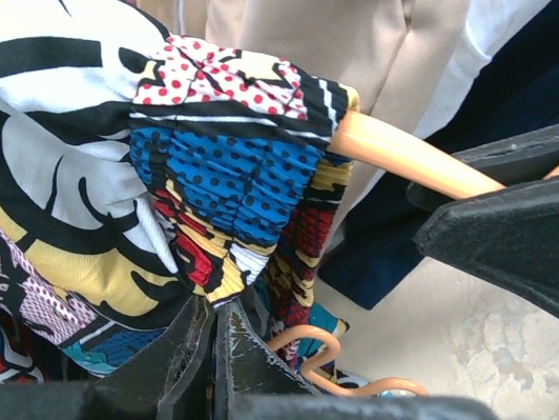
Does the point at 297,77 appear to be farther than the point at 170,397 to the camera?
Yes

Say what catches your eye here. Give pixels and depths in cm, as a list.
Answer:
- gathered waistband (230, 172): 9.8 cm

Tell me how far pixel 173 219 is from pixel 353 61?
0.340 feet

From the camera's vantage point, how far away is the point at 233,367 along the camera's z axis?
0.272 ft

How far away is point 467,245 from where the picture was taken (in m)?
0.106

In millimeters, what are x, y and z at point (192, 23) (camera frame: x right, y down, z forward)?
(-67, -141, 344)

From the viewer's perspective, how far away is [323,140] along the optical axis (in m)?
0.091

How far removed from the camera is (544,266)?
0.353 feet

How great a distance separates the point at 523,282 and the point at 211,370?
0.250 ft

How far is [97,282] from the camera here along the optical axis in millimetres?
132

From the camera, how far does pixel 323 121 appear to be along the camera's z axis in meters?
0.091

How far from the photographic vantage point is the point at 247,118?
0.089m

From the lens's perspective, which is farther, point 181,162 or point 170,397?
point 181,162

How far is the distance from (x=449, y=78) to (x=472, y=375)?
1.284ft

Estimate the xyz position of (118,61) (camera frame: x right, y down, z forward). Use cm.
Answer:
(-3.3, -3.0, 9.0)

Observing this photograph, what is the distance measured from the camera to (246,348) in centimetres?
9.4

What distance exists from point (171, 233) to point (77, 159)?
0.030m

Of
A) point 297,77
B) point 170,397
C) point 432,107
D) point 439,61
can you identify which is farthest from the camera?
point 432,107
